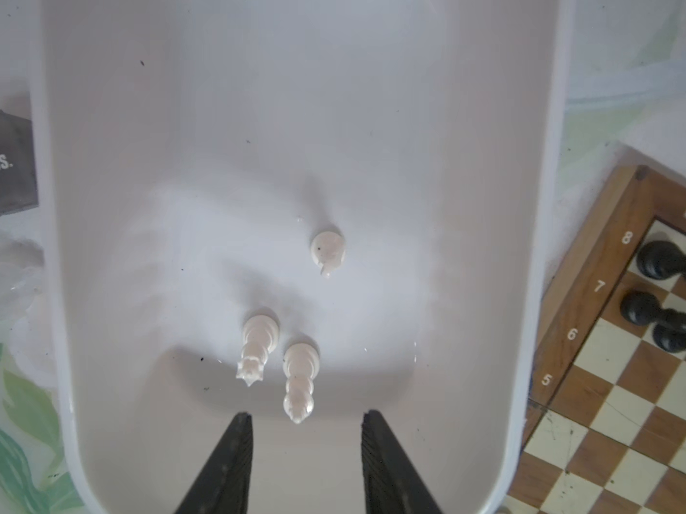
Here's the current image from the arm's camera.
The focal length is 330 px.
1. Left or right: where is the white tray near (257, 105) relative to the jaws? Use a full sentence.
Measured against the claw, the white tray lies left.
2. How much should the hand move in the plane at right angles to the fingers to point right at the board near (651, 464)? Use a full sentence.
Getting the TCP in line with the board takes 19 centimeters right and 9 centimeters down.
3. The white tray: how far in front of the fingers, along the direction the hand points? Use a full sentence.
In the gripper's forward direction, the gap from the tips to the white tray measures 11 centimeters.
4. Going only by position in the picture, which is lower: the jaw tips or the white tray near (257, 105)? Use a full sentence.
The jaw tips are lower in the picture.
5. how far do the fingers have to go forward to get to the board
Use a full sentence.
The forward distance from the fingertips along the approach axis to the board is 4 centimeters.
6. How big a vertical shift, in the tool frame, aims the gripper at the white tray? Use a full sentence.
In tool coordinates, the vertical delta from the gripper's pointing axis to the white tray is 7 centimeters up.
